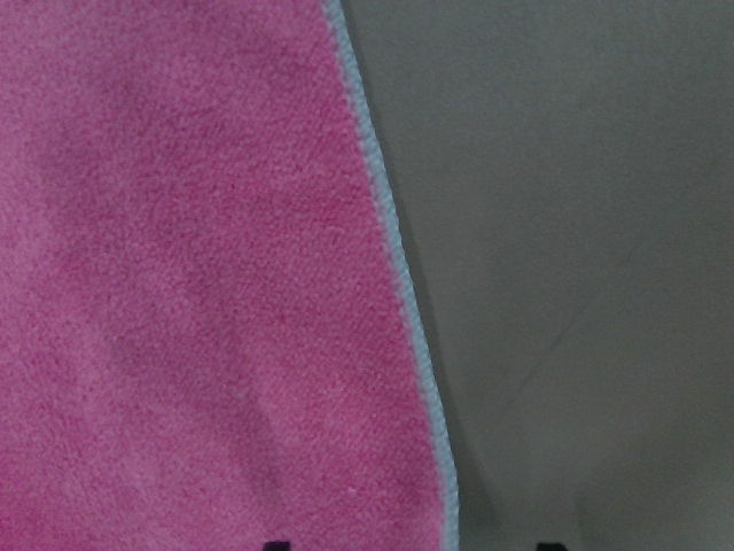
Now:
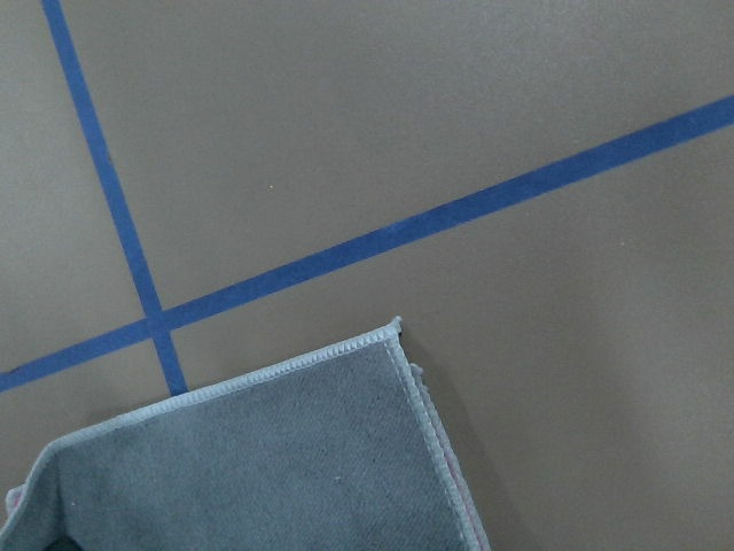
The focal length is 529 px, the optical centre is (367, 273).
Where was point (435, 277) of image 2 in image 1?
out of view
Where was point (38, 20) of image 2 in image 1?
out of view
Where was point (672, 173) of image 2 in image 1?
out of view
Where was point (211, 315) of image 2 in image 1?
out of view
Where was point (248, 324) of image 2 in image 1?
out of view
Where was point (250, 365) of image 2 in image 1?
out of view
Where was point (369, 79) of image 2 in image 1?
out of view
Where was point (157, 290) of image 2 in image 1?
out of view
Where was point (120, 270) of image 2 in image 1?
out of view
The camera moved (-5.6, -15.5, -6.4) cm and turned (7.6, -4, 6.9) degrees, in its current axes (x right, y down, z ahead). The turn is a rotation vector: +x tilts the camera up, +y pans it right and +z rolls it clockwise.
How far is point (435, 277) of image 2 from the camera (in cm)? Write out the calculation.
In image 1: out of view, so can't triangulate
Depth by eye ≈ 22.2 cm
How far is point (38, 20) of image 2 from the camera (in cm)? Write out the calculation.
In image 1: out of view, so can't triangulate
Depth by eye ≈ 26.7 cm
